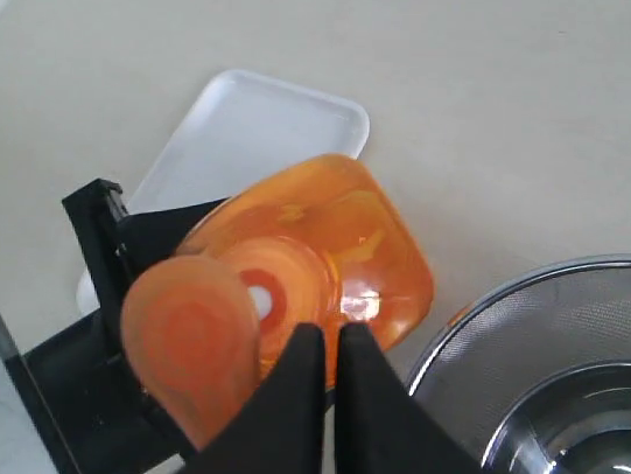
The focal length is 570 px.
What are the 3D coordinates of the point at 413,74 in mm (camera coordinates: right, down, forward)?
(80, -132, 461)

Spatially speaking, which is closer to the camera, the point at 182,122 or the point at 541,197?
the point at 541,197

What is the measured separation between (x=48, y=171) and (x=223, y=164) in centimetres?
24.9

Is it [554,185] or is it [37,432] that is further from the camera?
[554,185]

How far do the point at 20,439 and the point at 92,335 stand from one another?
0.175 ft

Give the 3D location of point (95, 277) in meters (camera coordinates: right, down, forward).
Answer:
(-0.089, 0.016, 0.237)

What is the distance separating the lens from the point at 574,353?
0.283 m

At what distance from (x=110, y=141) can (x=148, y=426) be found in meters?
0.466

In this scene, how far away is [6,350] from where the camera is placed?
0.187m

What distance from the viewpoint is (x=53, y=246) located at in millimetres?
594

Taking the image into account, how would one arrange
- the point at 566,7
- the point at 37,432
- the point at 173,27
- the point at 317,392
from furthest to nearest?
the point at 173,27
the point at 566,7
the point at 37,432
the point at 317,392

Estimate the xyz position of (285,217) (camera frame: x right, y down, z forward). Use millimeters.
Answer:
(-10, -6, 182)

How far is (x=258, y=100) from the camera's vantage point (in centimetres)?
53.7

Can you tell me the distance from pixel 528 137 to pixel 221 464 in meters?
0.371

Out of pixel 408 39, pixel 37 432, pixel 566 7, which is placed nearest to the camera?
pixel 37 432

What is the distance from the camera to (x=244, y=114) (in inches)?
21.18

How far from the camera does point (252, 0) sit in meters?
0.604

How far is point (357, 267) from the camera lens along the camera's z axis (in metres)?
0.185

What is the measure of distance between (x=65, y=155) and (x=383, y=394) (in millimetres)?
640

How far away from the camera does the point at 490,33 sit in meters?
0.441

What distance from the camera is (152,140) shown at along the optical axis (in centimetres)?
58.8

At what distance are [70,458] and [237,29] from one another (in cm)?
49.5

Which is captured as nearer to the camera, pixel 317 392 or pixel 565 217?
pixel 317 392
